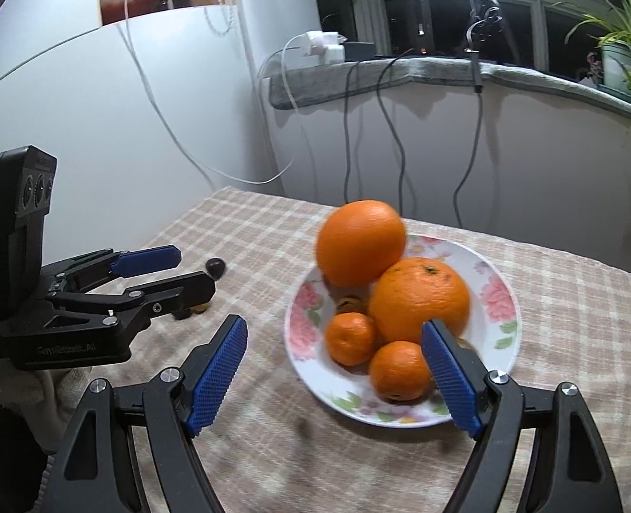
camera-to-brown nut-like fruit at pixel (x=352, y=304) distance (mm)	210
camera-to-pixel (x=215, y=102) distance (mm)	458
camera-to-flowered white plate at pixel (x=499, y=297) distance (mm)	179
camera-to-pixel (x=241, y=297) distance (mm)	278
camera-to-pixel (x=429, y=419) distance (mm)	125
